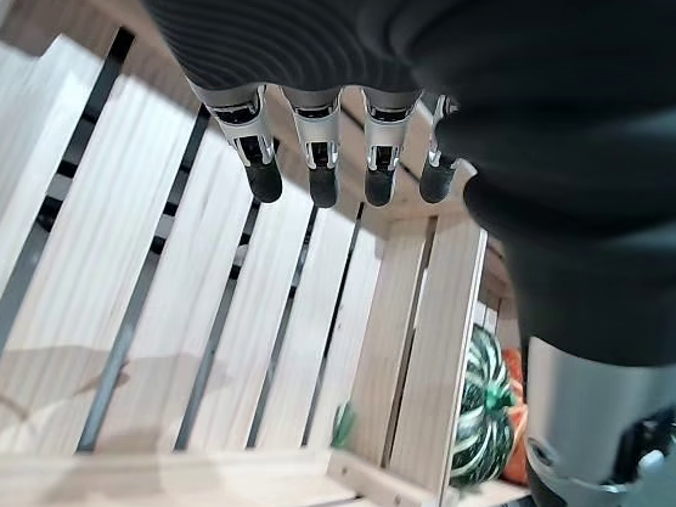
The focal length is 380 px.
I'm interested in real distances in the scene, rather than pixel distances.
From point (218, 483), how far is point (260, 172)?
0.911ft

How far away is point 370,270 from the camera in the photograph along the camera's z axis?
0.543 meters

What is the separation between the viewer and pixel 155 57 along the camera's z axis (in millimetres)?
362

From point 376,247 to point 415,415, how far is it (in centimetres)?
23.6

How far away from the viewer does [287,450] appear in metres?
0.401

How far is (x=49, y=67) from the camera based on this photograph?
1.011 ft

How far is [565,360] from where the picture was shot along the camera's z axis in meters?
0.083

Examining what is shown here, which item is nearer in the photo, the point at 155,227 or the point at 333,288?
the point at 155,227

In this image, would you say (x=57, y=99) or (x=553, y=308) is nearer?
(x=553, y=308)

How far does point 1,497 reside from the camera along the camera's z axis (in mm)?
226

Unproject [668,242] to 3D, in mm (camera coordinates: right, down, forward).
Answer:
(53, -2, 59)

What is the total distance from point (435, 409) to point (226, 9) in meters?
0.429

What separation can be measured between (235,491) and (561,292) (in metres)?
0.324

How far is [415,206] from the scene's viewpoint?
20.56 inches

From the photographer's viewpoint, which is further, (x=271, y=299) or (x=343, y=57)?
(x=271, y=299)

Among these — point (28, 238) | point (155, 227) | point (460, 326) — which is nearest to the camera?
point (28, 238)

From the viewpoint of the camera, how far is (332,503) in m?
0.337

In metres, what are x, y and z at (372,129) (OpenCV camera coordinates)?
(0.014, -0.050, 0.159)

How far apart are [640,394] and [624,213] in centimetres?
4.6

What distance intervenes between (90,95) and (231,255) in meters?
0.177

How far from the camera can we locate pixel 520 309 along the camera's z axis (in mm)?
86

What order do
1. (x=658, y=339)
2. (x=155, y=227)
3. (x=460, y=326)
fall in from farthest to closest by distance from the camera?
1. (x=460, y=326)
2. (x=155, y=227)
3. (x=658, y=339)

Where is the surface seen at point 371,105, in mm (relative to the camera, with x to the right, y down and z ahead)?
(12, -54, 144)
